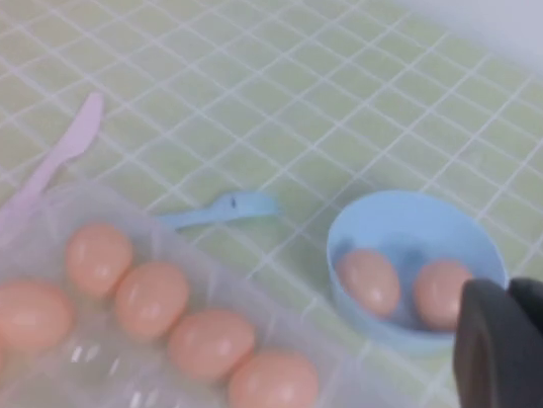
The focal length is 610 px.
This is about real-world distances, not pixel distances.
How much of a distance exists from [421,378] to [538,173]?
0.769 ft

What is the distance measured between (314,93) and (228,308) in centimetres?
25.2

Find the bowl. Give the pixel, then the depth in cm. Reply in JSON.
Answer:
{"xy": [409, 226], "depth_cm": 44.3}

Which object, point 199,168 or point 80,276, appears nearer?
point 80,276

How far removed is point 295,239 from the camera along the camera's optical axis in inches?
18.11

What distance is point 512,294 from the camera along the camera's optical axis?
106 mm

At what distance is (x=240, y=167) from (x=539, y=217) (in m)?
0.246

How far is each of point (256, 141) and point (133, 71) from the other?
139 mm

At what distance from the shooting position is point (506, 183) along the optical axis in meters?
0.520

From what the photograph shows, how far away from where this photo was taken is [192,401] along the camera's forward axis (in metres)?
0.376

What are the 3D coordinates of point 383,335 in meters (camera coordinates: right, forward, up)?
(0.071, 0.389, -0.084)

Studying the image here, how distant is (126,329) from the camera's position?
0.386 m

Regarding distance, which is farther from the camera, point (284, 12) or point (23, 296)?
point (284, 12)

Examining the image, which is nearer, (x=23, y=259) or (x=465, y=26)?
(x=23, y=259)

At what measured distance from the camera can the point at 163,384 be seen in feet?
1.246

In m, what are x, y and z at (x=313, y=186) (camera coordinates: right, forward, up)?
(0.034, 0.495, 0.014)

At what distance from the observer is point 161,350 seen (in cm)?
39.1

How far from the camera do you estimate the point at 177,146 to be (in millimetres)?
510
